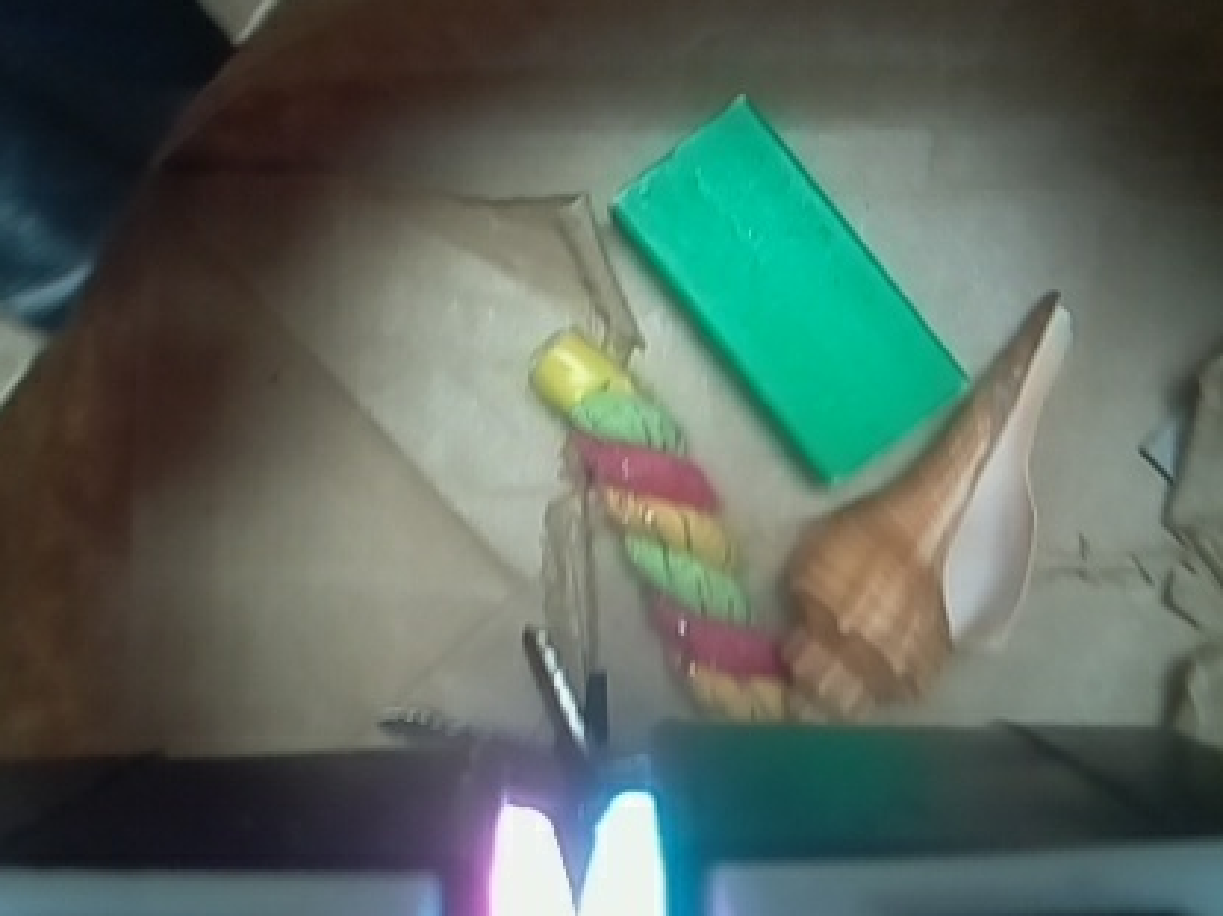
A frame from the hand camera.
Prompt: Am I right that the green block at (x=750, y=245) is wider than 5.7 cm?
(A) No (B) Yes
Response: (A)

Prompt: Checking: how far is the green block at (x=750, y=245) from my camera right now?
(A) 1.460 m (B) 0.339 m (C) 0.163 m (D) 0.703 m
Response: (C)

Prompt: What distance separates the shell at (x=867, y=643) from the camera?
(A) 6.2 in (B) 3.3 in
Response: (A)

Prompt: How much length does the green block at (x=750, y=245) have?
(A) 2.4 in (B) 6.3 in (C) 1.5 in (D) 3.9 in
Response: (A)

